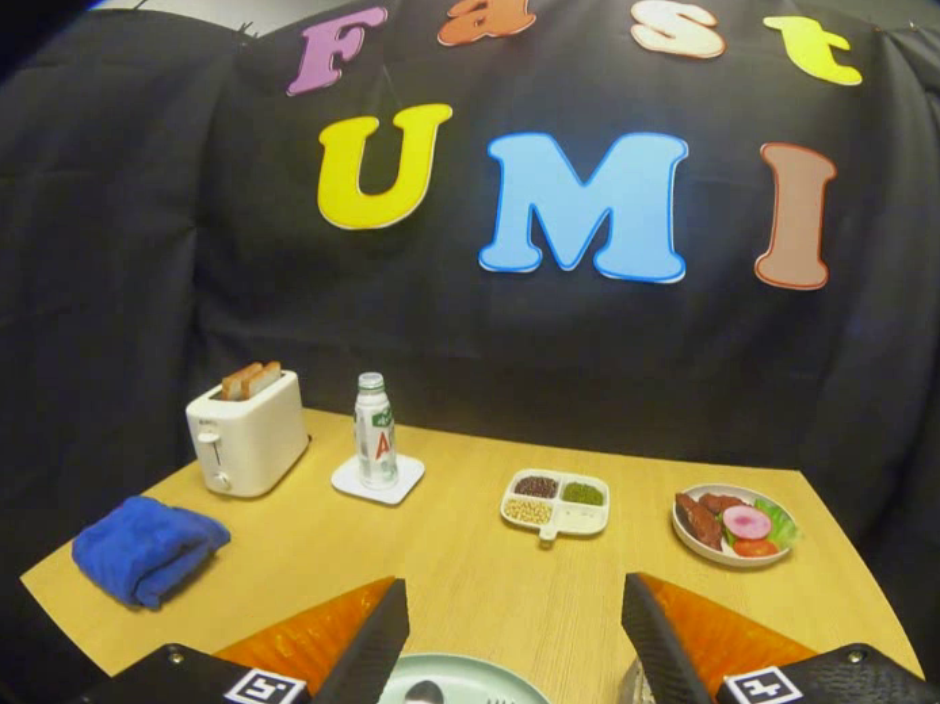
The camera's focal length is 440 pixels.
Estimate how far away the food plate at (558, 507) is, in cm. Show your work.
Real size ≈ 14.9 cm
Edge pixels: (502, 500), (606, 514)
Size in pixels = √((606 - 502)² + (514 - 500)²) = 105 px
Distance = focal length · real size / size in pixels = 440 · 14.9 / 105 = 62.4 cm
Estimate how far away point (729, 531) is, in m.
0.525
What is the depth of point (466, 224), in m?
0.660
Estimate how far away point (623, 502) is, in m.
0.633
